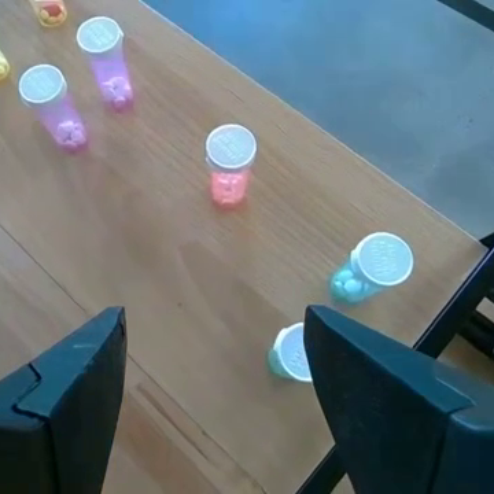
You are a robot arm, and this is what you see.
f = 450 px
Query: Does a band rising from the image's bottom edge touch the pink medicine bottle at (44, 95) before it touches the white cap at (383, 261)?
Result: No.
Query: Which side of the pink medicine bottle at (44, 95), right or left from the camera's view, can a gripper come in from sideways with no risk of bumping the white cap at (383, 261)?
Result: Left.
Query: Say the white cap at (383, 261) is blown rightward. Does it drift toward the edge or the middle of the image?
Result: The edge.
